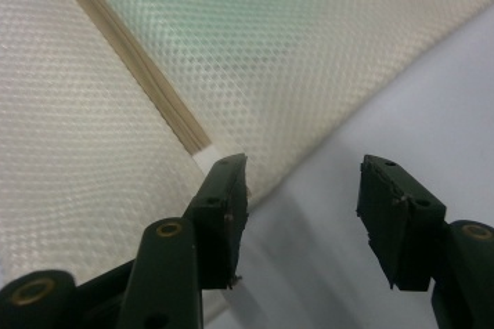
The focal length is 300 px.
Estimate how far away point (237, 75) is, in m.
0.145
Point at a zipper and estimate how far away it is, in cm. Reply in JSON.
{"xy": [147, 83], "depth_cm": 14.5}
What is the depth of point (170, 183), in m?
0.108
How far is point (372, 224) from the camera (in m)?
0.092
